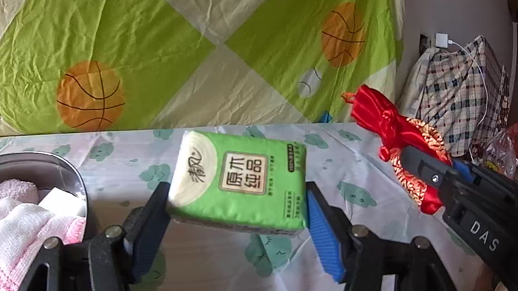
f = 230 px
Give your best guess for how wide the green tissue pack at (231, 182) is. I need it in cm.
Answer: approximately 6.4 cm
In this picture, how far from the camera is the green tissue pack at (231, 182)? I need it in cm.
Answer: approximately 10.6 cm
